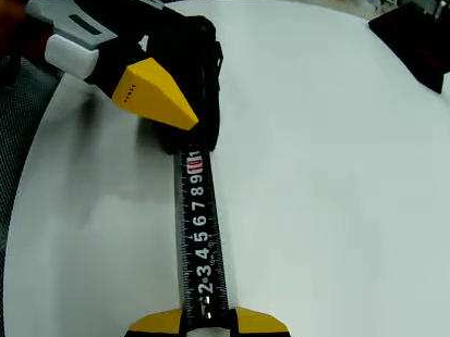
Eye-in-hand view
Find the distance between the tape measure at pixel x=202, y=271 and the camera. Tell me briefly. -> From the lens, the tape measure at pixel x=202, y=271 is about 114 millimeters away.
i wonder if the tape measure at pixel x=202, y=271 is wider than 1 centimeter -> yes
